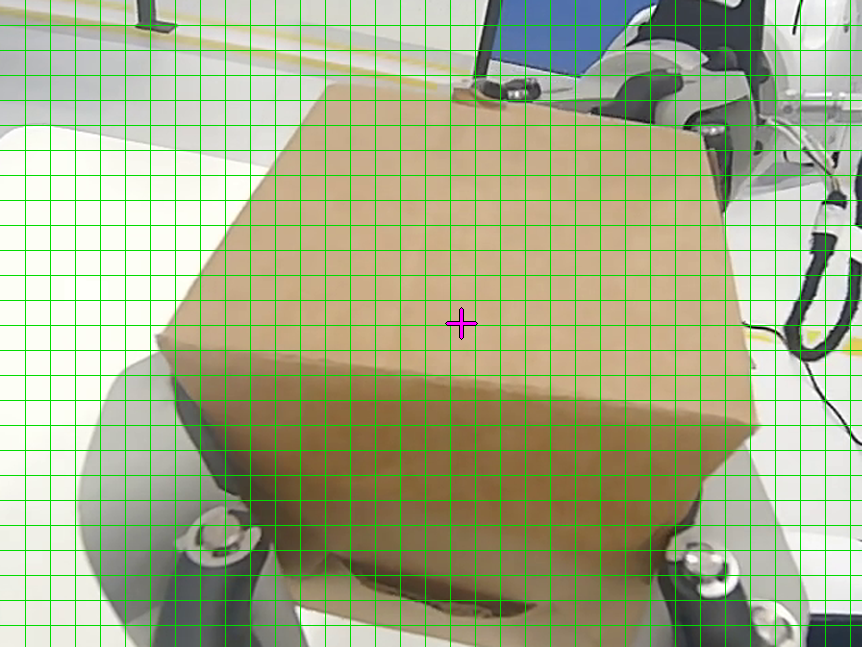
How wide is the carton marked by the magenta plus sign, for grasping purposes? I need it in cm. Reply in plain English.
Probably around 7.6 centimeters.
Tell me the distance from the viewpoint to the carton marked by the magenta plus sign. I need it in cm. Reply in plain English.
About 8.7 centimeters.
